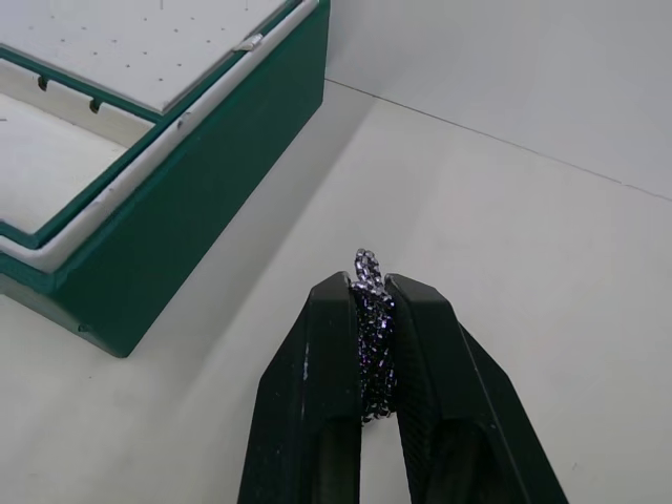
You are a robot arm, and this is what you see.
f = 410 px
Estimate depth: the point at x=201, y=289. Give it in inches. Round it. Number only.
7
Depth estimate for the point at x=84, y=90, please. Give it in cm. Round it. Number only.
14
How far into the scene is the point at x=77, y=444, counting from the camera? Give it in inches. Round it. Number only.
6
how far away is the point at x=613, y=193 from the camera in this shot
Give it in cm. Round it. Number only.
23
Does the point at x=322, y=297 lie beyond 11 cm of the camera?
No.
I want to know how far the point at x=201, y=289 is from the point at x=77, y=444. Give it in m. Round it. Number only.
0.07
